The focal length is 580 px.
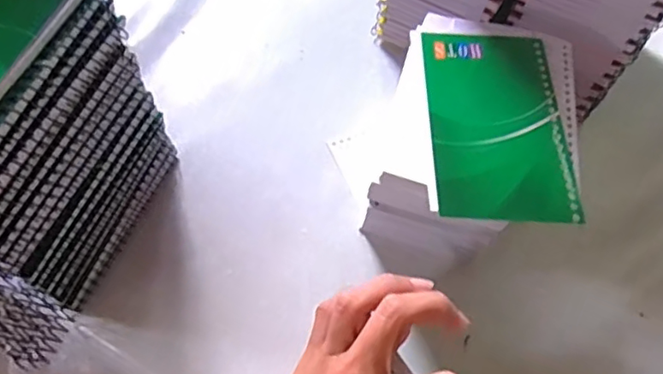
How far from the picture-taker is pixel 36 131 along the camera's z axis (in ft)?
0.863

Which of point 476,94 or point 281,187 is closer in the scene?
point 476,94

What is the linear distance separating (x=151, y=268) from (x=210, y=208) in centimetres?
5.7

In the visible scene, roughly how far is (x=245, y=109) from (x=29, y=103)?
218 mm

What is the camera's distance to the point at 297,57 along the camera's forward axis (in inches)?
19.04

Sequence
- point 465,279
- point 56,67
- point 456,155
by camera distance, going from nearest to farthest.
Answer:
point 56,67 < point 456,155 < point 465,279

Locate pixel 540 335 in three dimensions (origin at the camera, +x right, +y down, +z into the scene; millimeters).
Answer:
(136, 96, 386)

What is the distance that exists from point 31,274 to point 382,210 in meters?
0.207

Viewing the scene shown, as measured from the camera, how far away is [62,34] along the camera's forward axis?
0.259 m

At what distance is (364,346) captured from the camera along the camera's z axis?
283 mm

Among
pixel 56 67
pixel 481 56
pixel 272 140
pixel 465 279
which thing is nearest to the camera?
pixel 56 67

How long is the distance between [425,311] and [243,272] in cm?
15.3

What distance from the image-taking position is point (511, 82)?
0.354m

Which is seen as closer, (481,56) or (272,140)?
(481,56)

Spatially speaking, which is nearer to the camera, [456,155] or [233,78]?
[456,155]

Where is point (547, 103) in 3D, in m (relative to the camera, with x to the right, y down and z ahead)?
(0.130, -0.051, 0.348)

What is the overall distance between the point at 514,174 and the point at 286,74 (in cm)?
22.6

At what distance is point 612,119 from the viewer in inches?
18.17

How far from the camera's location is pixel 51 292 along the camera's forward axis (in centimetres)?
32.7

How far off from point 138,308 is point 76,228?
7.4cm

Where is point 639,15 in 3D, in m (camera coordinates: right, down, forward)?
(0.203, -0.114, 0.377)

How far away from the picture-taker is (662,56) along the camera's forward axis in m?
0.501

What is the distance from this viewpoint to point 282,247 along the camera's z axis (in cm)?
40.5
